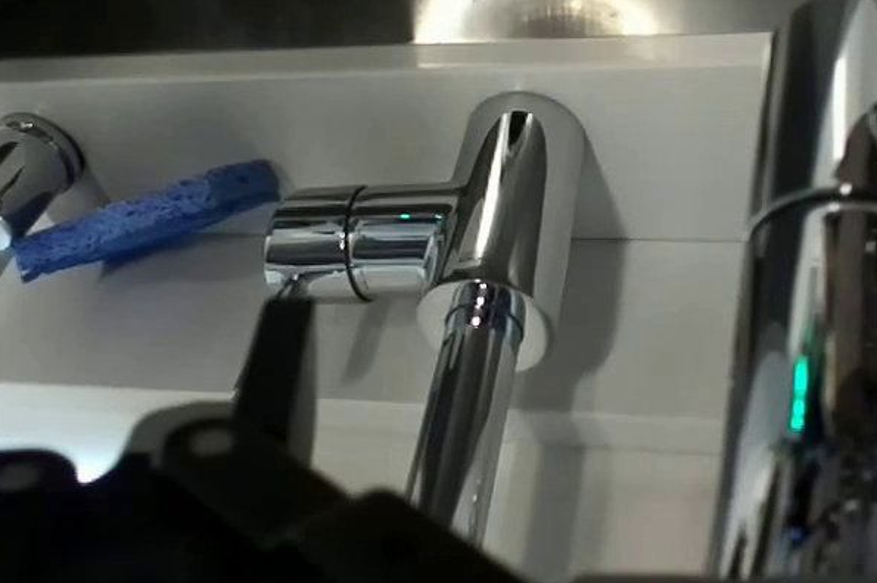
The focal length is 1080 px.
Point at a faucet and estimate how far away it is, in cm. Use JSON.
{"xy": [460, 242], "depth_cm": 40.7}
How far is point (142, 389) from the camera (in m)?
0.50
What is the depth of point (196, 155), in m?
0.52
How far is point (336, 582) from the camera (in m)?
0.09
